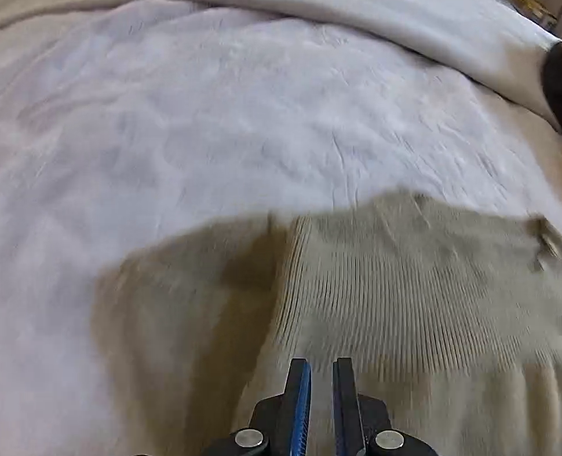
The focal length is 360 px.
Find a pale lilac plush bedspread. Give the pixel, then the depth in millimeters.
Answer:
(101, 160), 214 millimeters

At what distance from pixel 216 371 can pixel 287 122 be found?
0.604 feet

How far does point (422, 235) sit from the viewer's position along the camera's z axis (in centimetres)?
22.3

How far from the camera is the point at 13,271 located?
0.163 metres

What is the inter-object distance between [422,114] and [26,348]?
1.168 ft

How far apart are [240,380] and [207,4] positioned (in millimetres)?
382

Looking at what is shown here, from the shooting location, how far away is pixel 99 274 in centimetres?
17.8

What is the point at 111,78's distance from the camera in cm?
25.7

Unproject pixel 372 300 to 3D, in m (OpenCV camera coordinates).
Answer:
(0.048, 0.038, 0.182)

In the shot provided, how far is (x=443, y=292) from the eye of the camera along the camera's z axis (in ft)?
0.638

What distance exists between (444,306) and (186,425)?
0.504 feet

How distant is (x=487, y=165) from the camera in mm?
294

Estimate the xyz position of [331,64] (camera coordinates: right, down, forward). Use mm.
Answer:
(44, -159, 321)

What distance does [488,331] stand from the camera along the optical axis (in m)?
0.183

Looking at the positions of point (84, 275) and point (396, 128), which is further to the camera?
point (396, 128)

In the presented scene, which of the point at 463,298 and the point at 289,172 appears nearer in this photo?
the point at 463,298

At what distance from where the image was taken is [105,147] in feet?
0.722

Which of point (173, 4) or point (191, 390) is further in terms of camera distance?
point (173, 4)
